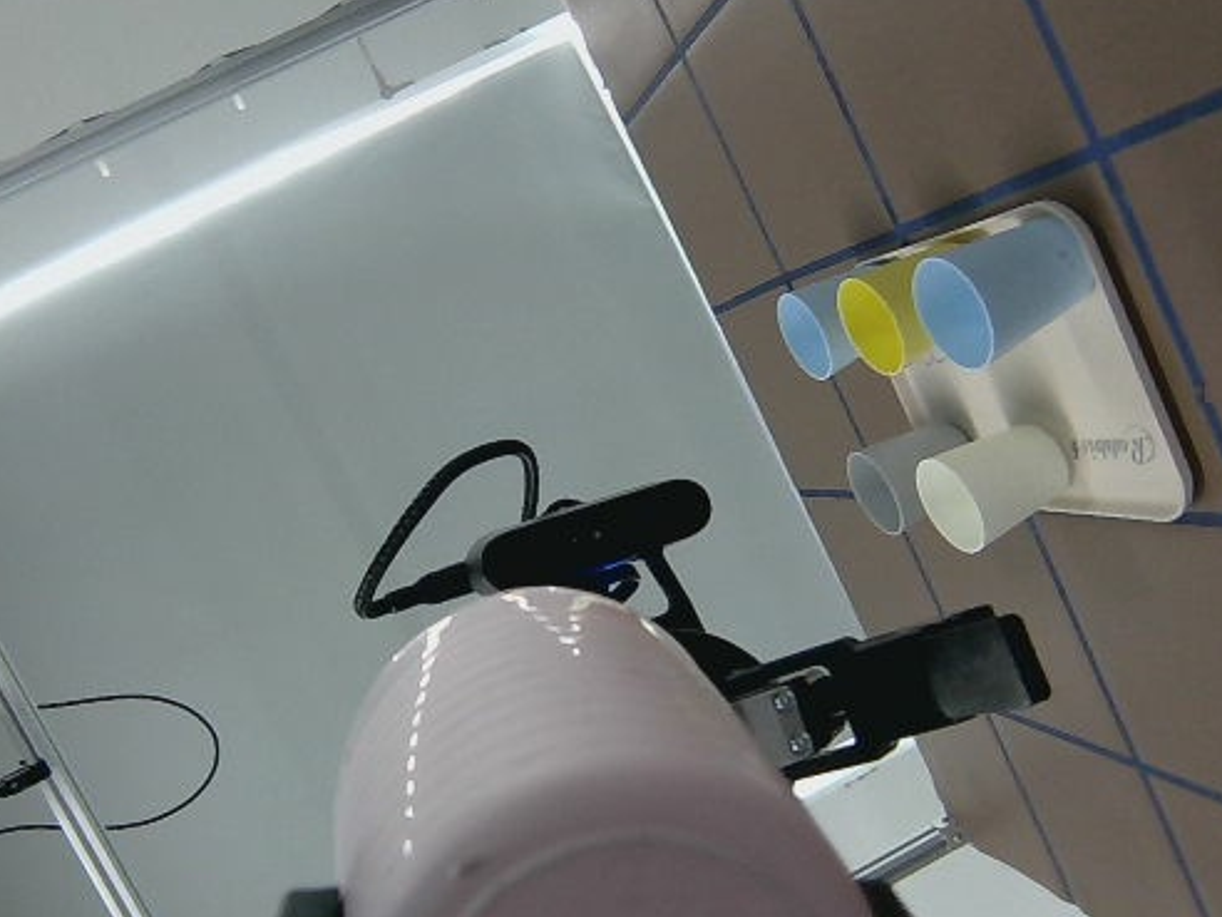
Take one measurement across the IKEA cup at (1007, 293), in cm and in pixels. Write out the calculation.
True span ≈ 6.6 cm
Opposite edges: (980, 239), (1029, 337)
Span in the image = √((1029 − 980)² + (337 − 239)²) = 110 px
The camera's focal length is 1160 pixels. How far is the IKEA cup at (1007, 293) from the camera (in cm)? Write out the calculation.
Distance = focal length × true span ÷ span in the image = 1160 × 6.6 ÷ 110 = 69.6 cm
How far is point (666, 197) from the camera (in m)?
1.309
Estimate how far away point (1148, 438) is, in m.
0.730
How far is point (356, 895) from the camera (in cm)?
13.4
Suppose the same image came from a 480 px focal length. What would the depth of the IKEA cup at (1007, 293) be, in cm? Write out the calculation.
Distance = focal length × true span ÷ span in the image = 480 × 6.6 ÷ 110 = 28.8 cm
